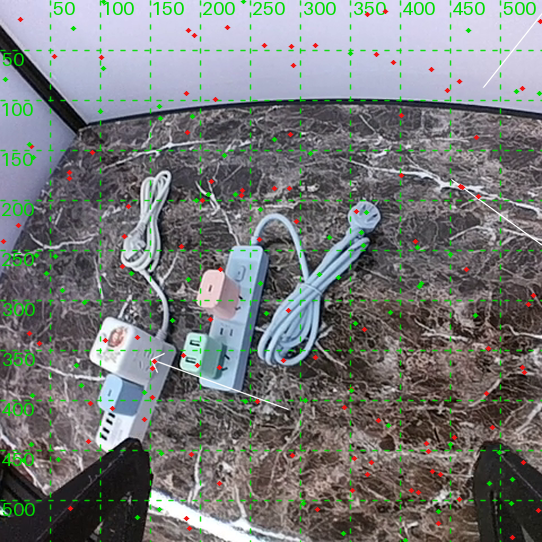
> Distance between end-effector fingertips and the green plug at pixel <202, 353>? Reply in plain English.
The green plug at pixel <202, 353> lies roughly 29.6 centimetres from the fingertips.
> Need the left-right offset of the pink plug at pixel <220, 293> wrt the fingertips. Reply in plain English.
The lateral move that lines the hand up with the pink plug at pixel <220, 293> is 9.7 centimetres left.
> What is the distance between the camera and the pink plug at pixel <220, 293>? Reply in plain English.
The pink plug at pixel <220, 293> appears at a camera distance of 39.6 centimetres.
